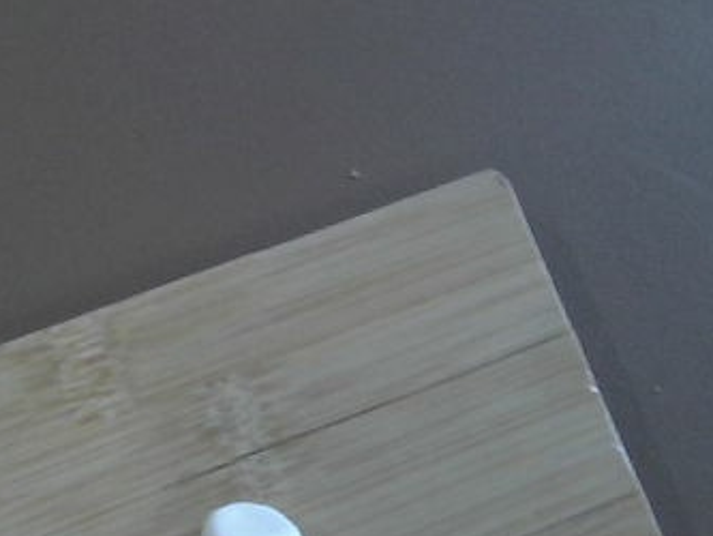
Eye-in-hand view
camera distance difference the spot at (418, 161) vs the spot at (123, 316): 0.03 metres
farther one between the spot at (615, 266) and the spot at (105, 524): The spot at (615, 266)
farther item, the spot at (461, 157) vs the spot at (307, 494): The spot at (461, 157)
